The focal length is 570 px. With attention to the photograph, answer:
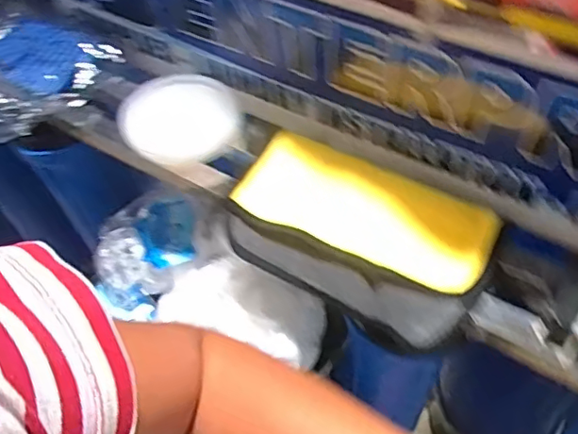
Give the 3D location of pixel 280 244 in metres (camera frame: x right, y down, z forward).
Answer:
(-0.007, 0.024, 0.498)

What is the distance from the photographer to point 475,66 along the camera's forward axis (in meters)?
0.42

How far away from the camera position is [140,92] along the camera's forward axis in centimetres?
59.2

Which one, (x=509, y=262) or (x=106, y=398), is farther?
(x=509, y=262)

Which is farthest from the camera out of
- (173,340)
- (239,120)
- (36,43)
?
(36,43)

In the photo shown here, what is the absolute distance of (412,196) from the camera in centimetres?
51.2

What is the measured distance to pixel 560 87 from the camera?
0.39 meters

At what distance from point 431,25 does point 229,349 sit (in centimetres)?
26.6

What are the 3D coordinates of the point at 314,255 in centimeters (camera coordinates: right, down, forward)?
(2.2, 3.3, 48.6)

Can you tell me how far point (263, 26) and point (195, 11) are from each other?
85 millimetres

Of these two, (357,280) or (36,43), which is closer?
(357,280)

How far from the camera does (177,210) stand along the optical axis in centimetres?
71.1

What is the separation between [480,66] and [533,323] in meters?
0.20

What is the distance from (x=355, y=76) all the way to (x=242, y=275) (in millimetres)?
231

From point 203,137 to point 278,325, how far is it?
20.6 centimetres

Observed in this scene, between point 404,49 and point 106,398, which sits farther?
point 404,49

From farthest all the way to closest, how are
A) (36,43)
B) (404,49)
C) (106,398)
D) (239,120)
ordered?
(36,43) → (239,120) → (404,49) → (106,398)

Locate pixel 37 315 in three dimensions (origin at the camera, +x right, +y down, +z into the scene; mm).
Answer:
(-120, 47, 273)

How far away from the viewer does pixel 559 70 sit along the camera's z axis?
0.39 metres

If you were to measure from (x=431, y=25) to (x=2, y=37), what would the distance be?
53.4 centimetres

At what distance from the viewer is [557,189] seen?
1.516 feet

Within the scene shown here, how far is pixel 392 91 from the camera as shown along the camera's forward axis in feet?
1.60

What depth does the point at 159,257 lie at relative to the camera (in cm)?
64.5
